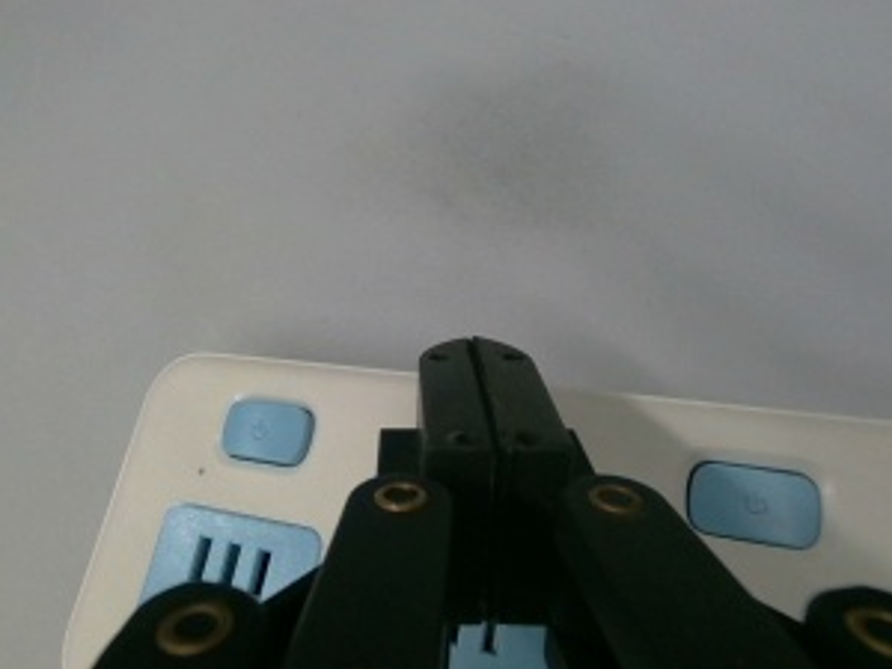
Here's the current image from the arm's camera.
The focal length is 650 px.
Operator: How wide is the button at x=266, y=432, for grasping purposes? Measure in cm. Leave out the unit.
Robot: 1.3
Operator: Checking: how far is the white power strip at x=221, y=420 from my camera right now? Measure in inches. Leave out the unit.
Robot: 5.1
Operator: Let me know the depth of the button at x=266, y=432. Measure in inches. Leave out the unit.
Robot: 4.9
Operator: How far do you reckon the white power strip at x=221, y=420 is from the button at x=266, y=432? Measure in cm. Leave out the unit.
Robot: 1.1
